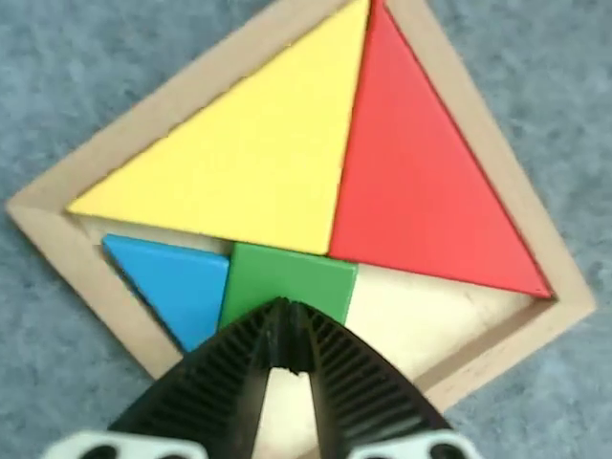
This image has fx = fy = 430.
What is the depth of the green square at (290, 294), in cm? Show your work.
Real size: about 3.6 cm
Opposite edges: (227, 284), (349, 305)
Apparent size = sqrt((349 - 227)^2 + (305 - 284)^2) = 124 px
Distance from the camera = focal length * real size / apparent size = 430 * 3.6 / 124 = 12.5 cm
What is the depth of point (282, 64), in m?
0.110
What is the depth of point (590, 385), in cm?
14.6
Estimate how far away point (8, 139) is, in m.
0.118
